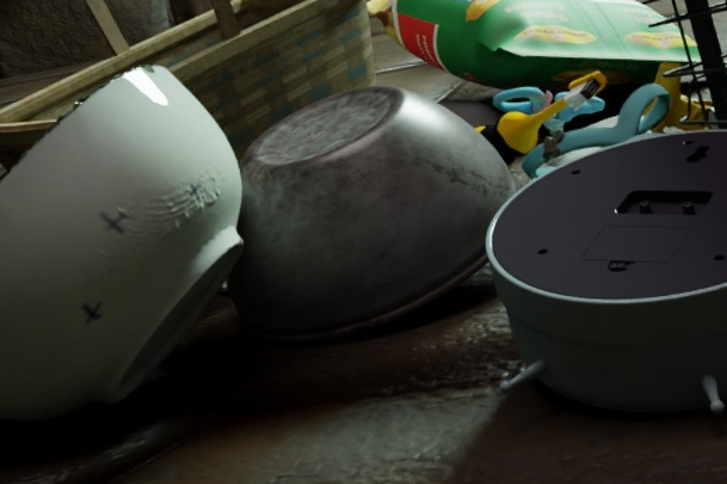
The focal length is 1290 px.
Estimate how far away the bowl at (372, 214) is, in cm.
58.6
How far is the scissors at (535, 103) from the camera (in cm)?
74.0
